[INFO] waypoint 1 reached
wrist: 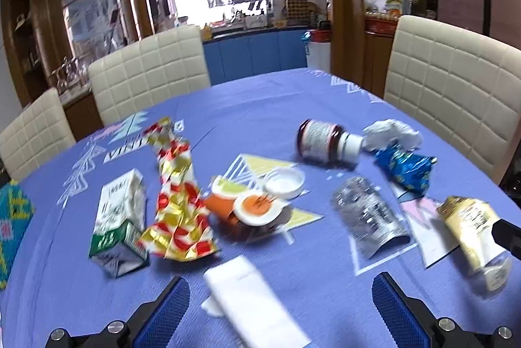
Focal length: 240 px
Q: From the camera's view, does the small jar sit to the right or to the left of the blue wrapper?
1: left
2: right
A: 1
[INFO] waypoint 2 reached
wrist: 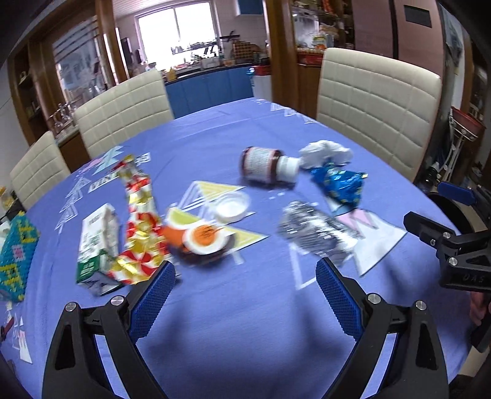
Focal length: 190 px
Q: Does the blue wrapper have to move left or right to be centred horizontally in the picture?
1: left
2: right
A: 1
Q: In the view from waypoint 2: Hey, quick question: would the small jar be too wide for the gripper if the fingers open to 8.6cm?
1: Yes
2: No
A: 2
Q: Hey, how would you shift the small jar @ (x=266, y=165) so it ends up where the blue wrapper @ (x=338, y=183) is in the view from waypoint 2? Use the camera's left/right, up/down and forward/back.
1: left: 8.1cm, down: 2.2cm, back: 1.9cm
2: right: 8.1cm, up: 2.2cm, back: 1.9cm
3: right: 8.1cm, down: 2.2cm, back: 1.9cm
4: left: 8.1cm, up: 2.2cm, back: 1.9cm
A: 3
